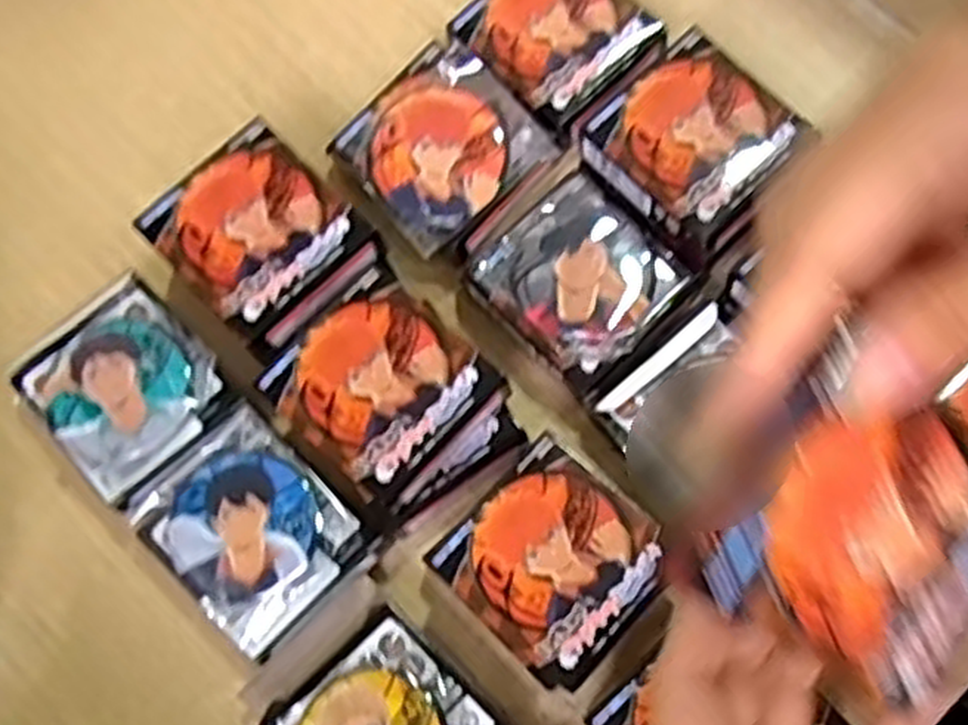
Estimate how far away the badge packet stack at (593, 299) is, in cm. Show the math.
Edge pixels: (495, 226), (631, 359)
Real size ~ 7.7 cm
Apparent size = sqrt((631 - 495)**2 + (359 - 226)**2) = 190 px
Focal length ~ 920 px
Depth = focal length * real size / apparent size = 920 * 7.7 / 190 = 37.3 cm
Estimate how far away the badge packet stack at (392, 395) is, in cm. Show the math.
Edge pixels: (326, 302), (483, 469)
Real size ~ 8.9 cm
Apparent size = sqrt((483 - 326)**2 + (469 - 302)**2) = 229 px
Depth = focal length * real size / apparent size = 920 * 8.9 / 229 = 35.8 cm
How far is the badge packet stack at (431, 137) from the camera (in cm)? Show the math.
Edge pixels: (380, 205), (508, 89)
Real size ~ 7.2 cm
Apparent size = sqrt((508 - 380)**2 + (205 - 89)**2) = 173 px
Depth = focal length * real size / apparent size = 920 * 7.2 / 173 = 38.3 cm
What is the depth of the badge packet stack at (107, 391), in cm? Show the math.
Edge pixels: (58, 446), (190, 331)
Real size ~ 6.9 cm
Apparent size = sqrt((190 - 58)**2 + (446 - 331)**2) = 175 px
Depth = focal length * real size / apparent size = 920 * 6.9 / 175 = 36.3 cm
